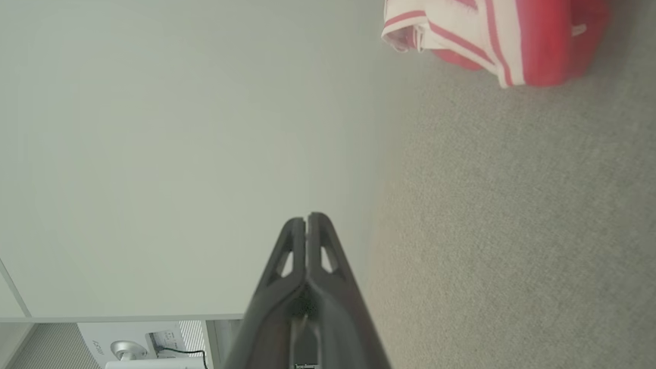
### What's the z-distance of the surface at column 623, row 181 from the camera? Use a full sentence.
Measured from the camera, the surface at column 623, row 181 is 152 millimetres away.

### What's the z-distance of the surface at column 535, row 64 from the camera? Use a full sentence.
Measured from the camera, the surface at column 535, row 64 is 151 millimetres away.

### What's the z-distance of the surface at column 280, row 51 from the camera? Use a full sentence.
Measured from the camera, the surface at column 280, row 51 is 667 millimetres away.

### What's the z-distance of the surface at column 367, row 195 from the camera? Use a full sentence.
Measured from the camera, the surface at column 367, row 195 is 847 millimetres away.

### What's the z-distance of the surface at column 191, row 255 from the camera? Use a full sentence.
Measured from the camera, the surface at column 191, row 255 is 870 millimetres away.

